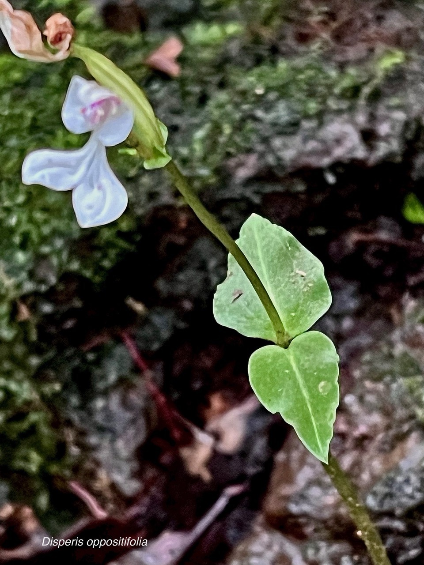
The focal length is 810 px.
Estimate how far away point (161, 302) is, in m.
0.148
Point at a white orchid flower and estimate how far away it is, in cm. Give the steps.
Position in the image: (88, 159)
Edge pixels: (81, 226), (93, 80)
Apparent size = √((93 − 81)² + (226 − 80)²) = 146 px
True size ≈ 1.8 cm
Distance = focal length × true size / apparent size = 810 × 1.8 / 146 = 10.0 cm
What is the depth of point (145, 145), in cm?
10.0
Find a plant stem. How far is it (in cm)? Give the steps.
Position in the image: (229, 247)
Edge pixels: (168, 163), (287, 344)
Apparent size = √((287 − 168)² + (344 − 163)²) = 217 px
True size ≈ 2.7 cm
Distance = focal length × true size / apparent size = 810 × 2.7 / 217 = 10.1 cm
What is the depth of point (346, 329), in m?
0.145
